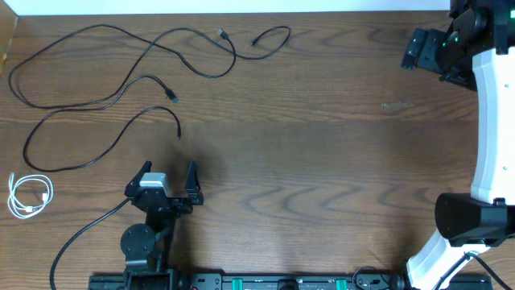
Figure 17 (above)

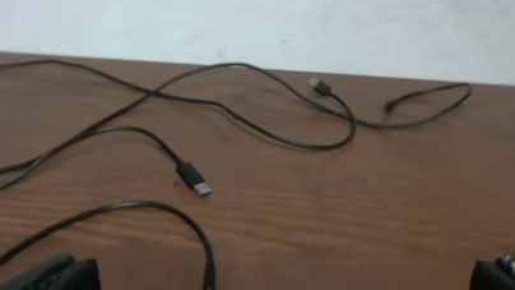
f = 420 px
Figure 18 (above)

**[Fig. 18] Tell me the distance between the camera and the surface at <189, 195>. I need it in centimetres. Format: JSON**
{"answer_cm": 37.2}

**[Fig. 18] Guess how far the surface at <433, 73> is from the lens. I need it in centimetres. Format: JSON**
{"answer_cm": 60.8}

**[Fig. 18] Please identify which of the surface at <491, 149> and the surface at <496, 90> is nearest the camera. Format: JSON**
{"answer": "surface at <491, 149>"}

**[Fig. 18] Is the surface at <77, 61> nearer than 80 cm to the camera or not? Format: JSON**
{"answer": true}

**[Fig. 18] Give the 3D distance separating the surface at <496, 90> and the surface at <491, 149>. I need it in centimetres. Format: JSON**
{"answer_cm": 18.8}

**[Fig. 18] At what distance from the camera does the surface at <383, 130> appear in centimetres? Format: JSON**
{"answer_cm": 48.3}

